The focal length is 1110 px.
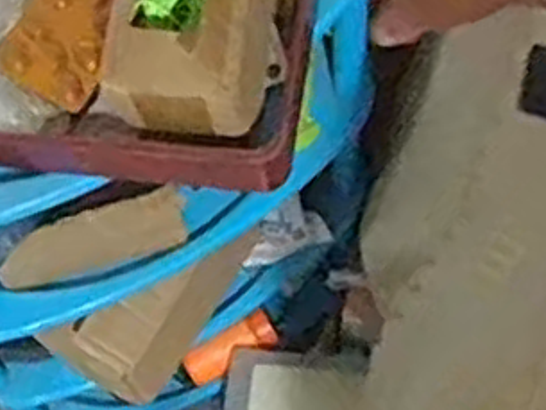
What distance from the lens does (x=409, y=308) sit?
1.02 metres

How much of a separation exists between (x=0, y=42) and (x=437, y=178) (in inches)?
16.74

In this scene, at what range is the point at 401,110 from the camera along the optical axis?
1.02 m

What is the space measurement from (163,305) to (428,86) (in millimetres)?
297

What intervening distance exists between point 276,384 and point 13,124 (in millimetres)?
608

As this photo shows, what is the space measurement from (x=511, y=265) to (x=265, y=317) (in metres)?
0.39

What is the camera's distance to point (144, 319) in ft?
3.05

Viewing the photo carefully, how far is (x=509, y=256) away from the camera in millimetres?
907

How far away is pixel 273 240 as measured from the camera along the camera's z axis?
1085 mm

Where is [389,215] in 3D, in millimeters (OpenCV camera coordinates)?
(111, 11, 1068)

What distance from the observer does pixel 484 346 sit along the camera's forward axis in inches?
38.84

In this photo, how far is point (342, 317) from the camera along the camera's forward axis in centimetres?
120.0

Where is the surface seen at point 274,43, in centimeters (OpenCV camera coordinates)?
(0.1, -10.3, 71.9)

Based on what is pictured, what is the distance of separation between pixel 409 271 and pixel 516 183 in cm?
17.5

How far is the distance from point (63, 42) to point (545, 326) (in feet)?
1.55

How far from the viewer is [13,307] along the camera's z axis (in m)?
0.89

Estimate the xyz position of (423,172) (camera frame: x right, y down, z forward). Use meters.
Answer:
(0.134, -0.028, 1.000)

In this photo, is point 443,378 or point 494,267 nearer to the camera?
point 494,267

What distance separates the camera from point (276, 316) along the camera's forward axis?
1242 millimetres
